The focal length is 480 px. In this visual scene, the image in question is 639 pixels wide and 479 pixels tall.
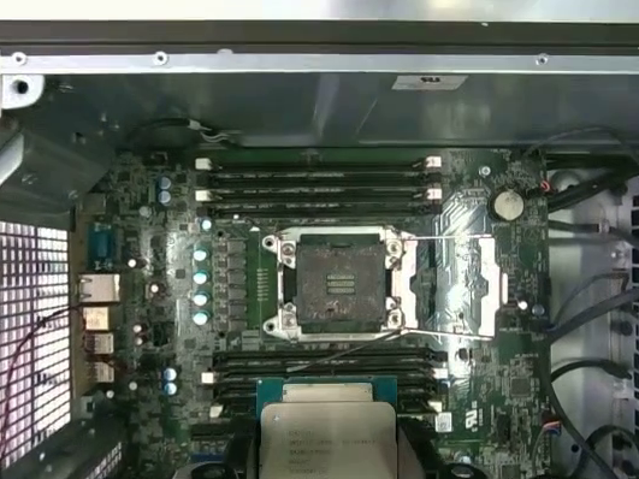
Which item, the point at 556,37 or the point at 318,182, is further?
the point at 318,182

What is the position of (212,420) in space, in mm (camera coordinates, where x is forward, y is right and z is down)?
(309, -71, 120)

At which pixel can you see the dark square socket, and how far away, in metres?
(338, 282), 0.317 metres

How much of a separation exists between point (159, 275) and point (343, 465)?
0.21 meters

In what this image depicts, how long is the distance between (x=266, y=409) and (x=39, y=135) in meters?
0.14

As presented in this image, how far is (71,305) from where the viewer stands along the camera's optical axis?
0.27m

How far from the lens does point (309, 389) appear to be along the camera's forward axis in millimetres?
153

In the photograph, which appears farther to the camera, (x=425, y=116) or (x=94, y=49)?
(x=425, y=116)

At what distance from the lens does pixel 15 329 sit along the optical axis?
0.21m

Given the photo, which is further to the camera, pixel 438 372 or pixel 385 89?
pixel 438 372

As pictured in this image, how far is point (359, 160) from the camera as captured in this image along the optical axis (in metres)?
0.32

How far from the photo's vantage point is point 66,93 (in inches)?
7.93

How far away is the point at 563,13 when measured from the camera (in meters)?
0.18

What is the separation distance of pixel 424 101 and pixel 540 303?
0.17 metres

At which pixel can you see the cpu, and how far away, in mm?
(327,450), 148 mm

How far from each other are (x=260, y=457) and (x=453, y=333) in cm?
20.4

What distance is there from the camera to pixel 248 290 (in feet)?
1.04

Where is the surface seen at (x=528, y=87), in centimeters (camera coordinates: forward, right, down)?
(20.3, 8.7, -6.3)

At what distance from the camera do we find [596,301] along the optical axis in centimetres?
34.6
